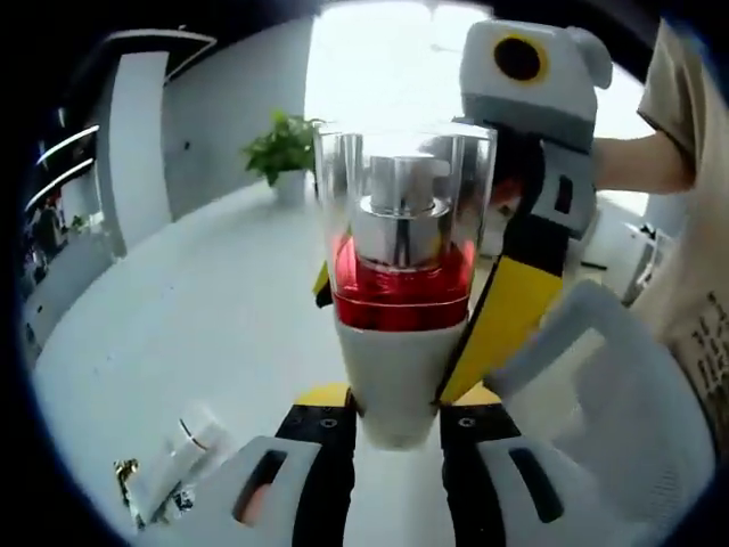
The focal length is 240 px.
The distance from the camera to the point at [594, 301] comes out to 6.3 in.
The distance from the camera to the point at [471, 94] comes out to 3.7 in.
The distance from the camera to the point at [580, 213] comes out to 2.6 in.
